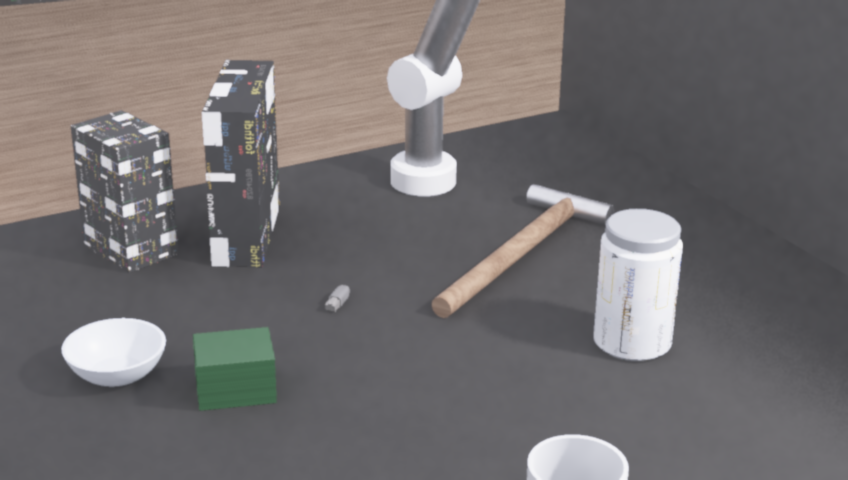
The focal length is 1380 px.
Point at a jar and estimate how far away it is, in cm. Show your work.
Position in the image: (637, 284)
Edges: (632, 360), (644, 210)
Apparent size = √((644 − 632)² + (360 − 210)²) = 150 px
Physical size ≈ 15.7 cm
Distance = focal length × physical size ÷ apparent size = 1380 × 15.7 ÷ 150 = 144.4 cm
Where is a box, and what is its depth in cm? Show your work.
Position in the image: (241, 162)
Edges: (237, 60), (245, 266)
Apparent size = √((245 − 237)² + (266 − 60)²) = 206 px
Physical size ≈ 25.2 cm
Distance = focal length × physical size ÷ apparent size = 1380 × 25.2 ÷ 206 = 168.8 cm
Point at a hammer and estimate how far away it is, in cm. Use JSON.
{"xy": [522, 243], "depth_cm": 163.2}
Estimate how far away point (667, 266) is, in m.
1.394
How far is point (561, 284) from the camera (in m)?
1.590
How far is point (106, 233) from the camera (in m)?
1.608
